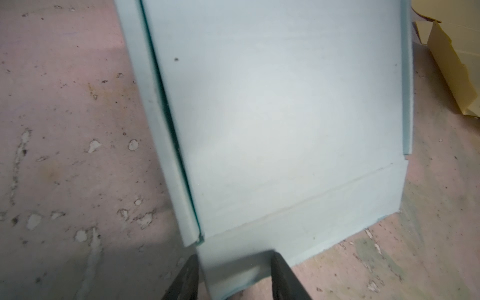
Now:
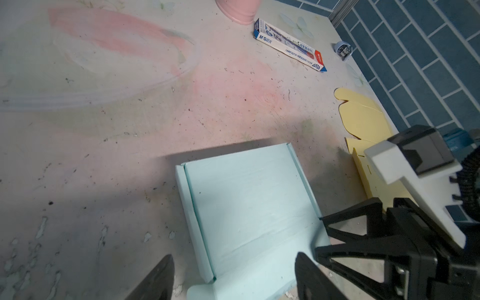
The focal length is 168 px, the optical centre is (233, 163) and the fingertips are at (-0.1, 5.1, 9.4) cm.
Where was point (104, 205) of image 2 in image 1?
[24, 100]
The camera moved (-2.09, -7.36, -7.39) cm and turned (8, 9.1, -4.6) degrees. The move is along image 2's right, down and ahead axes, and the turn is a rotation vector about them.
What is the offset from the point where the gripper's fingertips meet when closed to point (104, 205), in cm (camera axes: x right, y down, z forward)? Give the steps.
Match in image 1: (24, 100)
Lens distortion: small
Corrected for the turn = (24, 100) rotated by (-8, -9.1, 4.6) degrees = (-38, 93)
Disparity in x = -38 - 104 = -142 px
Pixels from centre = -38 - 233 = -271 px
Depth = (focal length * move right - pixels from centre * move ahead) / disparity = (168 * (-2.09) - (-271) * (-7.39)) / (-142) = (-351.12 - 2002.69) / (-142) = -2353.81 / (-142) = 16.6 cm
Right of the camera: about -12.7 cm
Down from the camera: about 3.7 cm
From the fingertips = (right, down, depth) - fingertips = (-12.7, 3.7, 16.6) - (-0.1, 5.1, 9.4) = (-12.6, -1.4, 7.2) cm
Would the fingertips close on that exact spot? no
